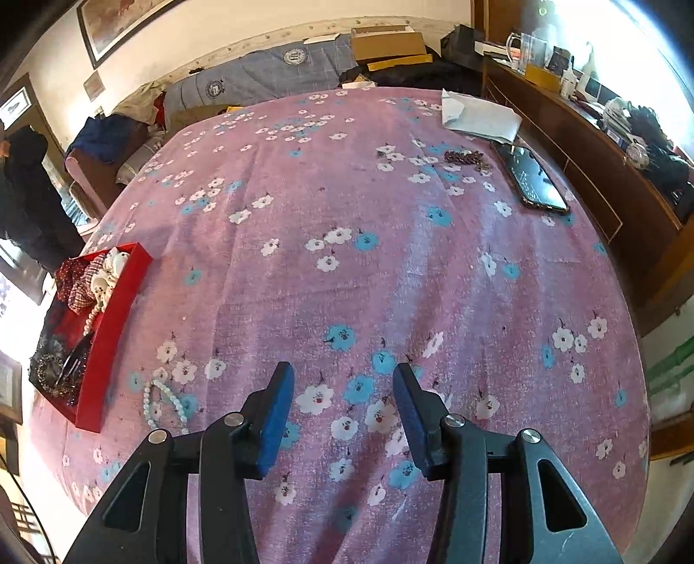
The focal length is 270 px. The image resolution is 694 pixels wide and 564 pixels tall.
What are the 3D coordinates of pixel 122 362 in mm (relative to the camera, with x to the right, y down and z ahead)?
(-242, 70, 213)

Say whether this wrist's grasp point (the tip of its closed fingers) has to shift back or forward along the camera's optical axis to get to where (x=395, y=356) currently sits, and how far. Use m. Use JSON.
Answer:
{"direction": "forward", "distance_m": 0.061}

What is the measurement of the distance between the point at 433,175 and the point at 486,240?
118 millimetres

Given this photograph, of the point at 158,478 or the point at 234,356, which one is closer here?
the point at 158,478

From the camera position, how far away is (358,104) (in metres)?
0.445

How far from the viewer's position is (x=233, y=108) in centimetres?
122.2

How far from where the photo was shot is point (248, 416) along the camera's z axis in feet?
0.261

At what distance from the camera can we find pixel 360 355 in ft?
0.638

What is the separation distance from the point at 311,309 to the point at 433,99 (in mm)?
542

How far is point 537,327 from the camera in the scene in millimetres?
184

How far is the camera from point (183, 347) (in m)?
0.215

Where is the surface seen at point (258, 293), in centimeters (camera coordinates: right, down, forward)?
(-7.7, -0.6, 23.6)

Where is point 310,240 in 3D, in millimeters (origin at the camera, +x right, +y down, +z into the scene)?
(-32, -59, 261)

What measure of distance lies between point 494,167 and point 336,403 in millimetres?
359

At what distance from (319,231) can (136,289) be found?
241 mm

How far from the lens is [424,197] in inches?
10.76

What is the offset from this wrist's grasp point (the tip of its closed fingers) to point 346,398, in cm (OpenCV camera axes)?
(0.2, 3.3, 4.9)

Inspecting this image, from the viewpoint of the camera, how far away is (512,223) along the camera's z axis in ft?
0.800

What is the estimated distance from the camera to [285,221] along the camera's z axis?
28.2cm

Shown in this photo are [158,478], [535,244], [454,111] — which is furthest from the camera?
[454,111]

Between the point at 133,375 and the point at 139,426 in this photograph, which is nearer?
the point at 139,426

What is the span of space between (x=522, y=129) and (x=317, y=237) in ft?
1.582

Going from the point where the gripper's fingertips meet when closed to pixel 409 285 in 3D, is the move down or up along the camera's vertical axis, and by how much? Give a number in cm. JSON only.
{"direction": "up", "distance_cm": 4.8}

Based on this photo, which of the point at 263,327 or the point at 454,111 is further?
the point at 454,111

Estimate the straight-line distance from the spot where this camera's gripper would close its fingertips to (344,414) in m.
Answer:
0.061

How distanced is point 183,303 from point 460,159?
1.265ft

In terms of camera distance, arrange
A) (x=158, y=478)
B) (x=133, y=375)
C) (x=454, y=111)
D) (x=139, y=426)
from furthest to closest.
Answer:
(x=454, y=111) → (x=133, y=375) → (x=139, y=426) → (x=158, y=478)
